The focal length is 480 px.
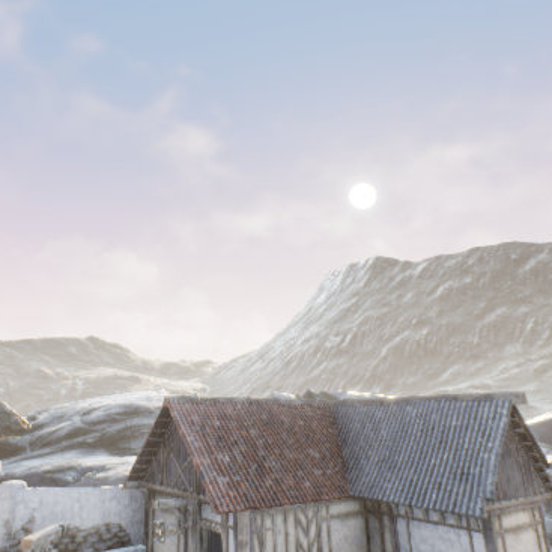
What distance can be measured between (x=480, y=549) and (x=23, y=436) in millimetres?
26417

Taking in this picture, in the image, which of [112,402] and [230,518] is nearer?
[230,518]

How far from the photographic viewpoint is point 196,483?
603 inches

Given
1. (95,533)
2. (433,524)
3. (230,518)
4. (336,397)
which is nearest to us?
(230,518)

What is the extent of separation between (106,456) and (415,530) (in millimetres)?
18514

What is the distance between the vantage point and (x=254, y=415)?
17897 millimetres

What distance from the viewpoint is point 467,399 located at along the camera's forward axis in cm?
1703

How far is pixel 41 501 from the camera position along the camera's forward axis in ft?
53.4

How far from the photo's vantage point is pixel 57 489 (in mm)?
16660

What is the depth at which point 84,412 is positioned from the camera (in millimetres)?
32472

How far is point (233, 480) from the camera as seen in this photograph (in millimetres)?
14543

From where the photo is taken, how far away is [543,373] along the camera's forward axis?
254 ft

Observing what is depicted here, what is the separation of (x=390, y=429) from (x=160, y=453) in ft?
26.9

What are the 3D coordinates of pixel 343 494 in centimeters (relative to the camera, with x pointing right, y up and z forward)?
(199, -715, 1667)

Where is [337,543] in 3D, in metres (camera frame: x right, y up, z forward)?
(1.72, -8.44, 16.12)

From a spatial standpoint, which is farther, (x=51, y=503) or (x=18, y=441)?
(x=18, y=441)

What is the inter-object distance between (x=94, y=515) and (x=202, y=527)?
4671 mm

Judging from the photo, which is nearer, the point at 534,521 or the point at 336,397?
the point at 534,521

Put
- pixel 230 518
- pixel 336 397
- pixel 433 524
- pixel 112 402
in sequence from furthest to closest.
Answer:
pixel 336 397
pixel 112 402
pixel 433 524
pixel 230 518

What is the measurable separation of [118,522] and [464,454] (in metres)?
12.0

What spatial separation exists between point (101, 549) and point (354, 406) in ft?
35.3

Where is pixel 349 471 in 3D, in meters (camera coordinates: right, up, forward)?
(2.32, -6.80, 17.65)

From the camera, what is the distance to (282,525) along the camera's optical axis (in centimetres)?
1481
